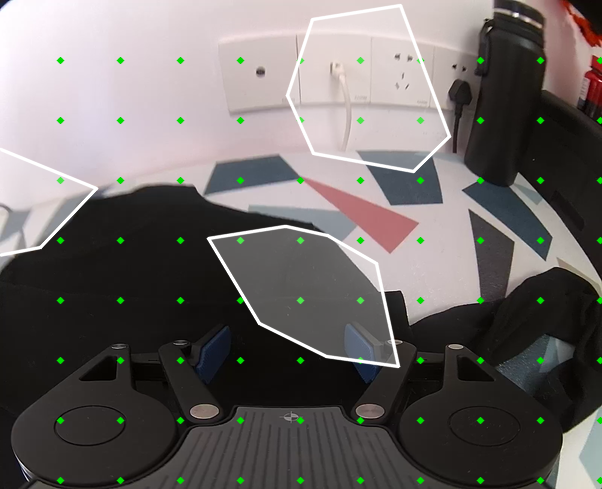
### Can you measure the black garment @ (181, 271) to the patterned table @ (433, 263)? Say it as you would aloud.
twenty centimetres

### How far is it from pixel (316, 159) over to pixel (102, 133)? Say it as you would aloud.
thirty centimetres

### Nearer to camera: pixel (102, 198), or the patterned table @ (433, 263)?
the patterned table @ (433, 263)

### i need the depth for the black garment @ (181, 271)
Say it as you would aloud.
twenty-one centimetres

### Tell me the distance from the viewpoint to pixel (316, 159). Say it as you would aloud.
thirty-three centimetres

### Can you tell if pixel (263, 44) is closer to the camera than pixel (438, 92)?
yes

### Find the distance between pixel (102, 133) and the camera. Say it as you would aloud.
thirty centimetres

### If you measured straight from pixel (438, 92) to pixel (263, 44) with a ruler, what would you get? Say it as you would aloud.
twenty-three centimetres

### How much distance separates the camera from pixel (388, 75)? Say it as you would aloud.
twenty-seven centimetres

